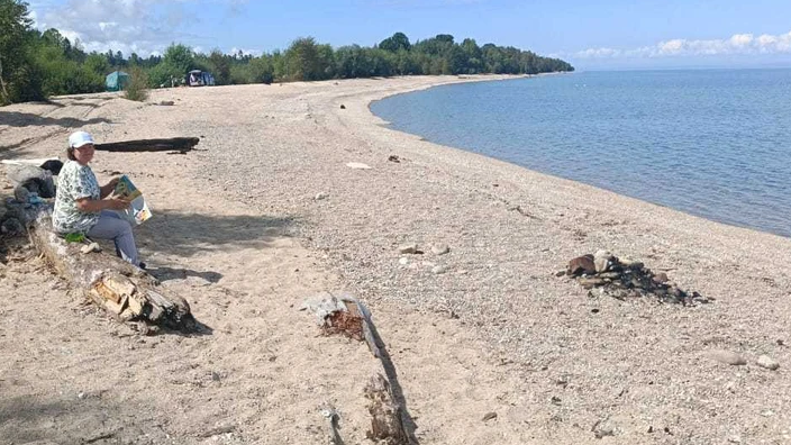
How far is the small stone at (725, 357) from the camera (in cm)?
703.5
